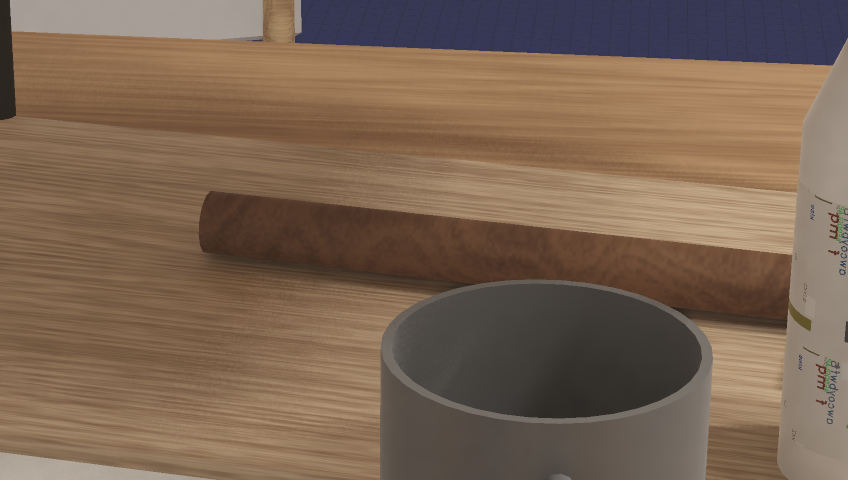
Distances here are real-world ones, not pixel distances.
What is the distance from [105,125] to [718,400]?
361 millimetres

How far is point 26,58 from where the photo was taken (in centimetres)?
122.5

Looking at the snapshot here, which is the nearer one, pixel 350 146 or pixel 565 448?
pixel 565 448

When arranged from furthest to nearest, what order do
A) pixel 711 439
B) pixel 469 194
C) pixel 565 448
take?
1. pixel 469 194
2. pixel 711 439
3. pixel 565 448

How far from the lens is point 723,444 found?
846mm

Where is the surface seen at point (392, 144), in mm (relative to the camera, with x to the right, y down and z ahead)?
(-14, -43, 1123)

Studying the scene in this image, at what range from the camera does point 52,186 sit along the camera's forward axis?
41.41 inches

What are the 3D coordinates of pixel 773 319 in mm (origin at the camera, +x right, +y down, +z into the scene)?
(131, 30, 939)

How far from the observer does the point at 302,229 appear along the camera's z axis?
3.160ft

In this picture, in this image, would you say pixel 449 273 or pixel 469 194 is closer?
pixel 449 273

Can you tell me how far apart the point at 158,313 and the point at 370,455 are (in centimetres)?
13.7

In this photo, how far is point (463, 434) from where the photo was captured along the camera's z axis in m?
0.658

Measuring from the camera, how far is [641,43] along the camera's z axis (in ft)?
12.844

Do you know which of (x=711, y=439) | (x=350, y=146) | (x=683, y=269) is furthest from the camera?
(x=350, y=146)

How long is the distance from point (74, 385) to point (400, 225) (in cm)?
14.8

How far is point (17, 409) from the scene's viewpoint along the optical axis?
864 mm

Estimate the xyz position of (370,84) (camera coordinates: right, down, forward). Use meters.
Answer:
(-0.026, -0.074, 1.196)

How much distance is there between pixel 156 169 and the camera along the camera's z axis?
107.1 centimetres

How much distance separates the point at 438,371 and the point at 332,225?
239 mm

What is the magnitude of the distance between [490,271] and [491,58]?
302 millimetres

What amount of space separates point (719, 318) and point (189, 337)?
7.79 inches

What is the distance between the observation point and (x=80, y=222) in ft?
3.335
